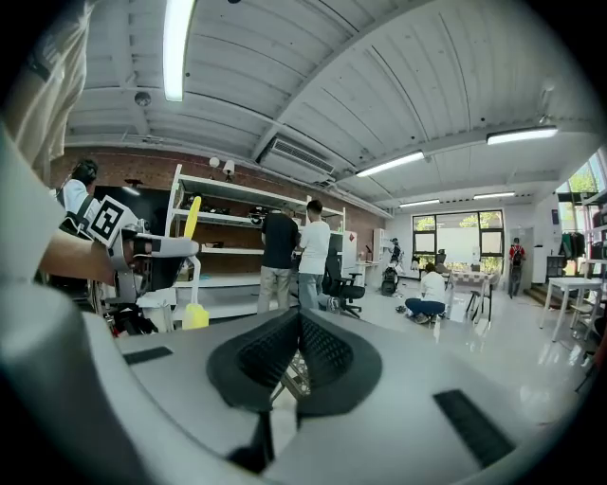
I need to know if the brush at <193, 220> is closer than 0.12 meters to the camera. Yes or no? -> No.
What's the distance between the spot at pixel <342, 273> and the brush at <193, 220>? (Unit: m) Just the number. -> 3.02
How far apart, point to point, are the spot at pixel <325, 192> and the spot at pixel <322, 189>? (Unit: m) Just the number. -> 0.20
